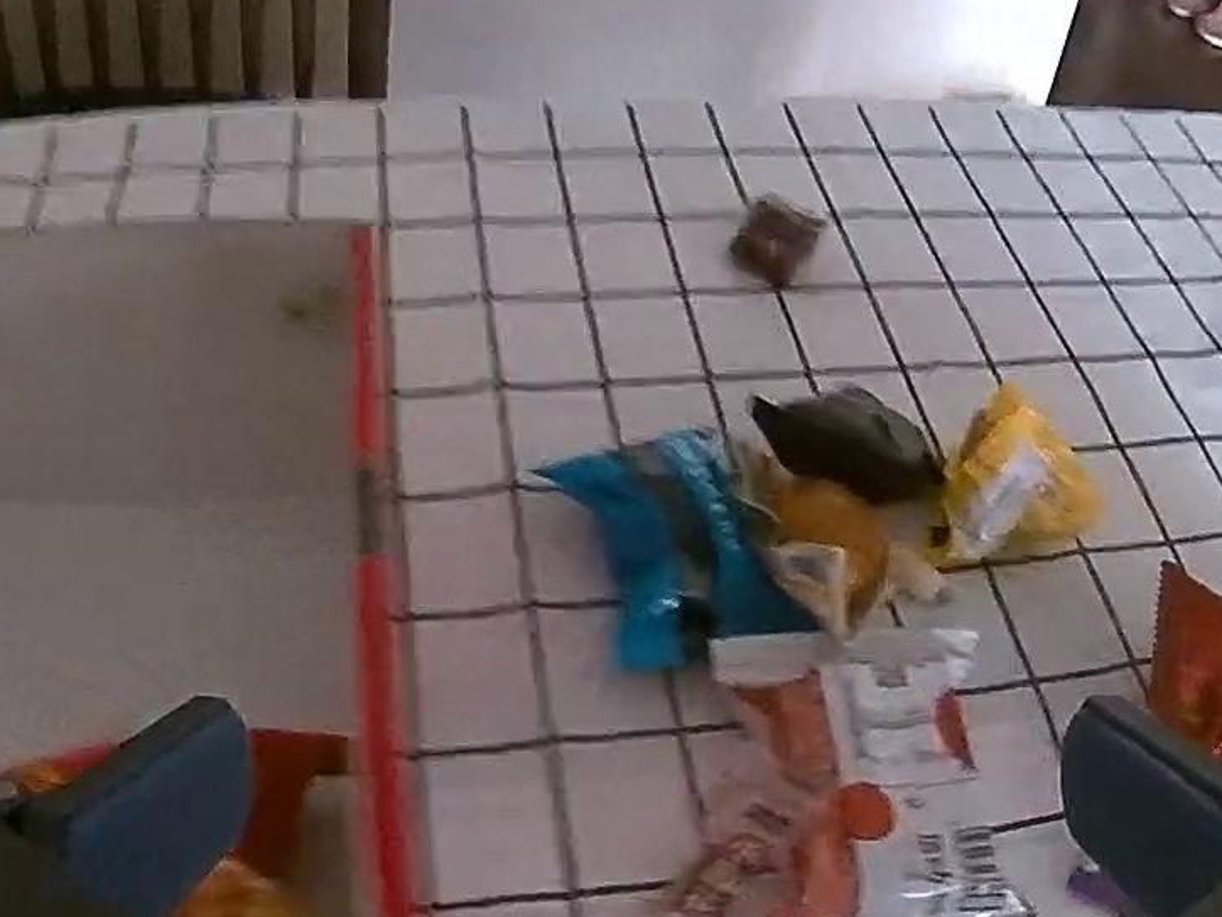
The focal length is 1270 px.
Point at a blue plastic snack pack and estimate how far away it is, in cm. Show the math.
Position in the image: (667, 510)
Edge pixels: (631, 446), (712, 637)
Apparent size = √((712 − 631)² + (637 − 446)²) = 207 px
Actual size ≈ 6.0 cm
Distance from the camera = focal length × actual size ÷ apparent size = 1270 × 6.0 ÷ 207 = 36.8 cm
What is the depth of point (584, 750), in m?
0.335
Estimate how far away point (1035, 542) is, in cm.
40.2
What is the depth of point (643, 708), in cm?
34.6
